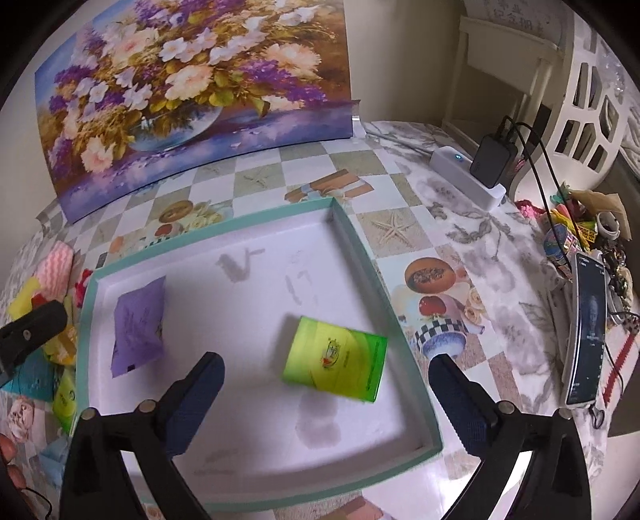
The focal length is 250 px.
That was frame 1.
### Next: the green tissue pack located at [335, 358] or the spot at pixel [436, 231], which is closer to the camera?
The green tissue pack located at [335, 358] is closest.

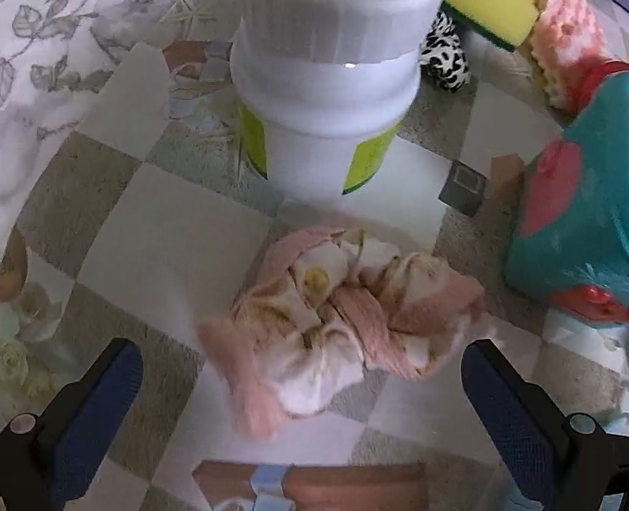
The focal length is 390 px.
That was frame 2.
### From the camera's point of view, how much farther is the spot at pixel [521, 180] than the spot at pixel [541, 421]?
0.103 m behind.

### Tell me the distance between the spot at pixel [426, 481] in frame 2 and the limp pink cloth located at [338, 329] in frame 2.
Roughly 0.083 m.

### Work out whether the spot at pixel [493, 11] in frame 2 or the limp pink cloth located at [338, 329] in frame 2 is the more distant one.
My answer is the spot at pixel [493, 11] in frame 2.

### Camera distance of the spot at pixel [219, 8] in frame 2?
0.184 m, roughly.

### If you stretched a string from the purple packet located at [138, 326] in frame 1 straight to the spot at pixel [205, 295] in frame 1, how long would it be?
Looks like 0.070 m.

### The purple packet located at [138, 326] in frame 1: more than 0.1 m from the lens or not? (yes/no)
yes

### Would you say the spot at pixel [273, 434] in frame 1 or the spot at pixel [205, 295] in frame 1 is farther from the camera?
I think the spot at pixel [205, 295] in frame 1.

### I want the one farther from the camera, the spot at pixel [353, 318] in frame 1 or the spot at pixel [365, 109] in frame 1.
The more distant is the spot at pixel [365, 109] in frame 1.

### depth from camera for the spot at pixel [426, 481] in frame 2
The camera is 0.135 m from the spot at pixel [426, 481] in frame 2.

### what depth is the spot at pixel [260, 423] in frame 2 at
The spot at pixel [260, 423] in frame 2 sits about 0.101 m away.

